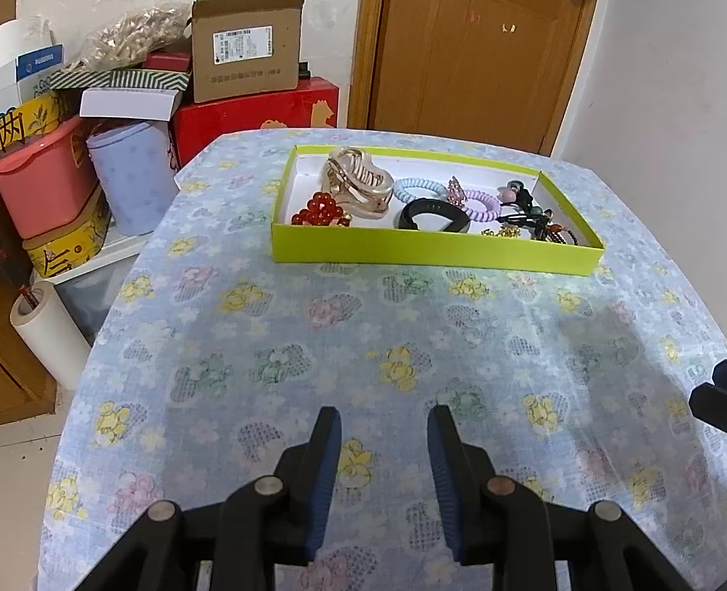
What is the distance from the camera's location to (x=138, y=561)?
0.159 ft

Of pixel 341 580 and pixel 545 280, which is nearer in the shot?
pixel 341 580

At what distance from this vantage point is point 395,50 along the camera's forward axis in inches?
33.72

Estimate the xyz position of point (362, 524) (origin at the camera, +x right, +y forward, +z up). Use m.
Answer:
(-0.002, 0.141, -0.104)

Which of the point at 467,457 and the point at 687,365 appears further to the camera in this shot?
the point at 687,365

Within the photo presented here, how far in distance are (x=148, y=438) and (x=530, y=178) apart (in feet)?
1.42

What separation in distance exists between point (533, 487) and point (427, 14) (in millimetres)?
1111

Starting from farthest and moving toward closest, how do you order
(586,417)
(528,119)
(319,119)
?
(528,119) → (319,119) → (586,417)

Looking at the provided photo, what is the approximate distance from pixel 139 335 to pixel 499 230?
12.11 inches

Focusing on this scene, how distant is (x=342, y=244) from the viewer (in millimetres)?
255

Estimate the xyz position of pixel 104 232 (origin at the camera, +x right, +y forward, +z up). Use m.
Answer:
(-0.625, 0.702, 0.164)

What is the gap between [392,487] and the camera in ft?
0.51

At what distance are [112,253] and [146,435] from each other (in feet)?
2.29

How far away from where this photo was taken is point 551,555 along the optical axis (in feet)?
0.16

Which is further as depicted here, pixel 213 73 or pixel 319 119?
pixel 319 119

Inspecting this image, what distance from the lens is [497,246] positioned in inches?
10.24

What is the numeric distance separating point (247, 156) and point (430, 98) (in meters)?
0.83

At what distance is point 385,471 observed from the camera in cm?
16.1

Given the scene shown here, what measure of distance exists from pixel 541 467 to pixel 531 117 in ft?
4.63

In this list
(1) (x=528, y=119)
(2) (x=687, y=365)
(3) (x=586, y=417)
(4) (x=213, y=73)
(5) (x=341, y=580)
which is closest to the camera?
(5) (x=341, y=580)

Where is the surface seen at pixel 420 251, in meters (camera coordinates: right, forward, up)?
(0.042, 0.263, 0.032)

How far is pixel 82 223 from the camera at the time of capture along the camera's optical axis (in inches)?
23.54

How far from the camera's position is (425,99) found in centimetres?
100.7
